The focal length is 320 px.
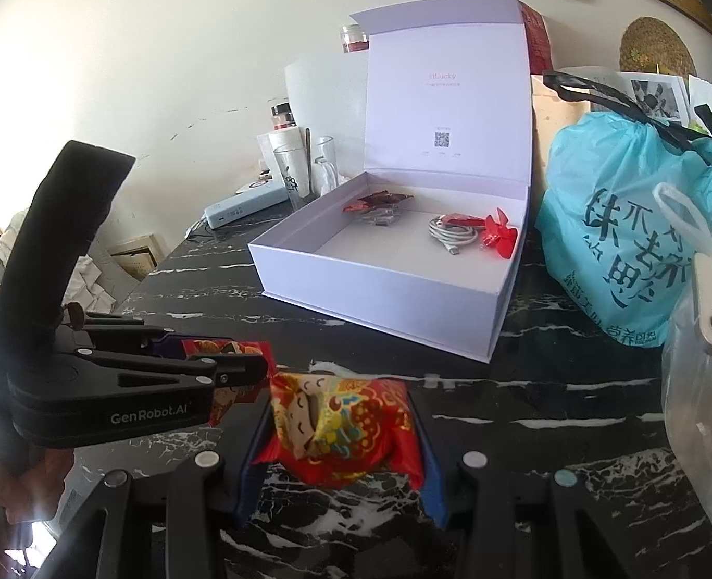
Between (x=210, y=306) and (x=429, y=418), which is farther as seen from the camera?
(x=210, y=306)

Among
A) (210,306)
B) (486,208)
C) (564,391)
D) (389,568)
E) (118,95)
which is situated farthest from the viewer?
(118,95)

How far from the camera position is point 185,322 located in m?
0.305

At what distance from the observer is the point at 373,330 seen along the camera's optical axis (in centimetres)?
25.4

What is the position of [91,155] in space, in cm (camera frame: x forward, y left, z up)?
(7.0, 8.3, 4.5)

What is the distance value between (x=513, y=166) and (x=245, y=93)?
0.613 meters

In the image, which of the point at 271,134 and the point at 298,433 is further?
the point at 271,134

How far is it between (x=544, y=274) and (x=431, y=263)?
11.7cm

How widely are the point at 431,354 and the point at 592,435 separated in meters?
0.131

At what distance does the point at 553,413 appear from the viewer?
165 mm

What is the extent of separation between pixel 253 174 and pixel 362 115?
41.4 cm

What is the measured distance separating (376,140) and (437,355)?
314 millimetres

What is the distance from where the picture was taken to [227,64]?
0.577 m

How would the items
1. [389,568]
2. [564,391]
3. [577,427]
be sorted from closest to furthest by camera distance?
[389,568] < [577,427] < [564,391]

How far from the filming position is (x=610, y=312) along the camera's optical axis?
0.186 metres

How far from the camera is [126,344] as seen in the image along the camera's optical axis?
0.142 metres

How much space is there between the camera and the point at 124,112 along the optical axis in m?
0.663

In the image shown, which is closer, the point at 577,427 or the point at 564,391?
the point at 577,427

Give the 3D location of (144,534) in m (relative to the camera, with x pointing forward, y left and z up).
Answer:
(0.047, 0.051, -0.058)

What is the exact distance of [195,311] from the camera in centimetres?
31.9

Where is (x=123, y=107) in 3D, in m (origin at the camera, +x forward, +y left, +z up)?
(0.653, 0.676, 0.565)

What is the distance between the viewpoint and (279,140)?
1.611 feet

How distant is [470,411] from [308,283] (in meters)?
0.164
